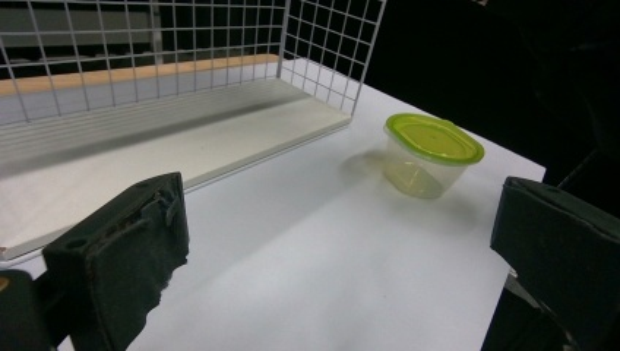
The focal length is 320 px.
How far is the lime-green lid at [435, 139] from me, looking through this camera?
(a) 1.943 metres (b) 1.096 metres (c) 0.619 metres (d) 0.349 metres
d
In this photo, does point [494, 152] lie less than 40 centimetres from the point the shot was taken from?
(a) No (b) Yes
a
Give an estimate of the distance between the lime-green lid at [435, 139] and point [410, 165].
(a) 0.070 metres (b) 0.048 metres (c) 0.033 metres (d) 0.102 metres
b
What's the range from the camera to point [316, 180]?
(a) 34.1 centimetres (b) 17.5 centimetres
a
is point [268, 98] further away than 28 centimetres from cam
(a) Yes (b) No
a
